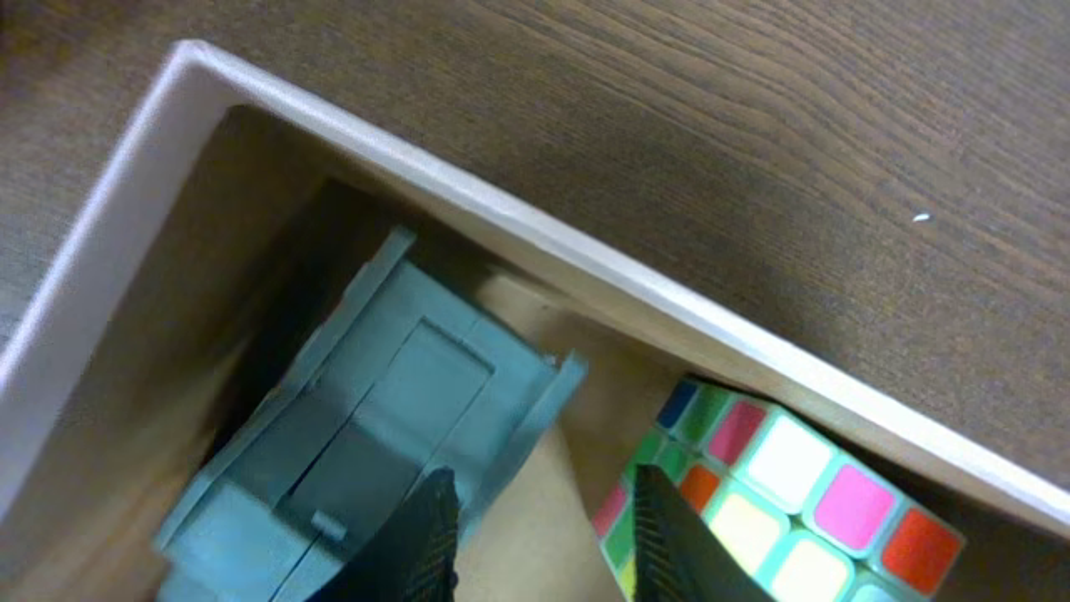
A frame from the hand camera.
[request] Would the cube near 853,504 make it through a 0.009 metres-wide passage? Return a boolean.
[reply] false
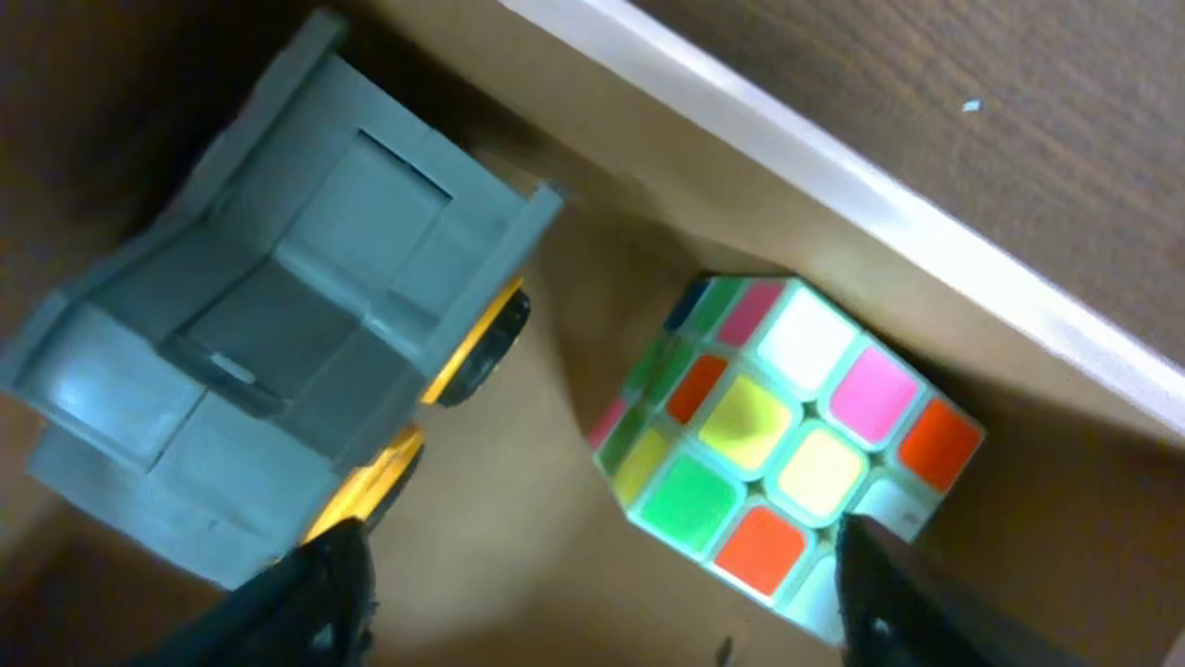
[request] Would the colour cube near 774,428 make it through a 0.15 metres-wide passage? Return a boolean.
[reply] true
